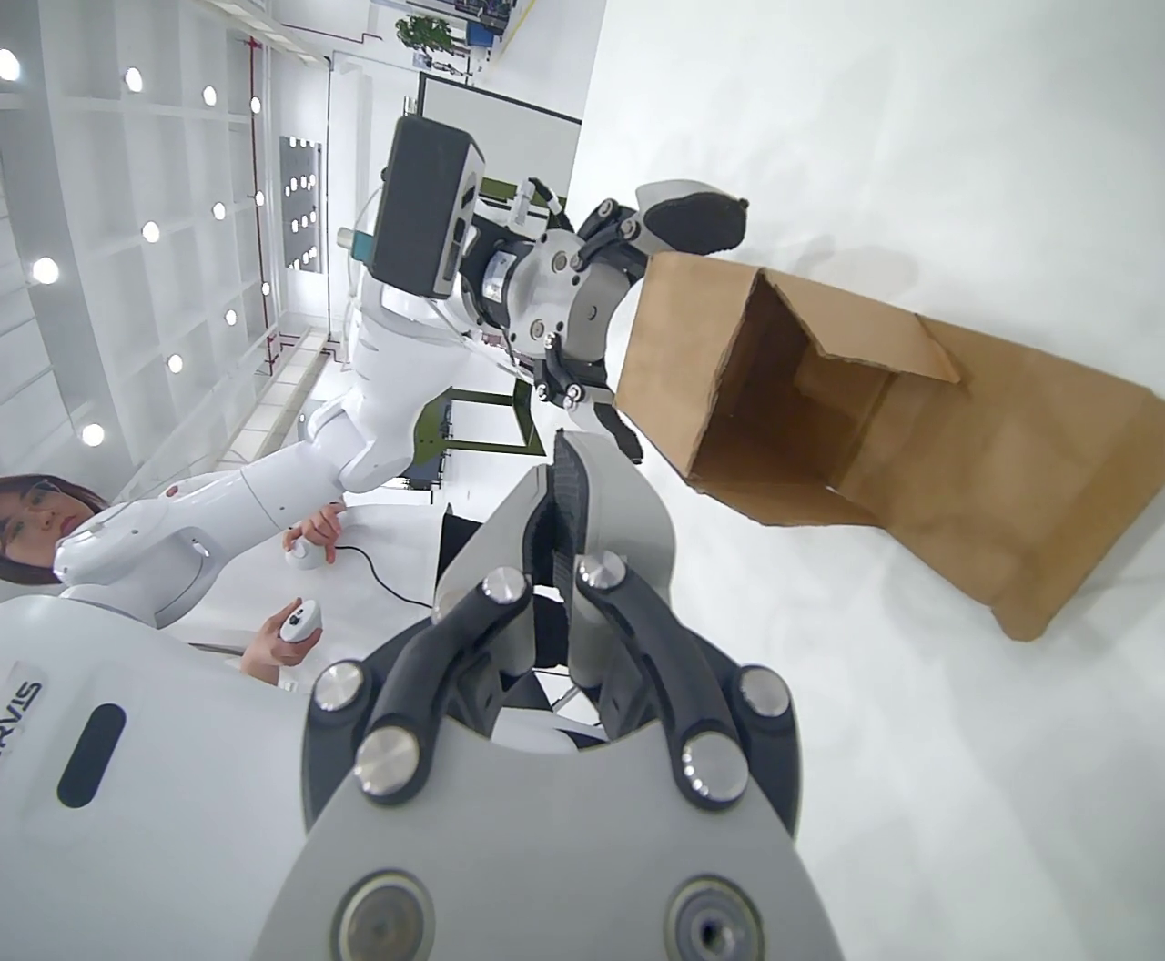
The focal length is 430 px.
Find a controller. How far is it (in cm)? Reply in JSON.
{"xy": [305, 619], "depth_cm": 68.9}
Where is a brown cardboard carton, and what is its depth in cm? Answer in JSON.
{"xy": [798, 401], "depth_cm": 21.5}
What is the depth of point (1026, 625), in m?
0.12
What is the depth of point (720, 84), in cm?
28.0
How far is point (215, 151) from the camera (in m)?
4.71
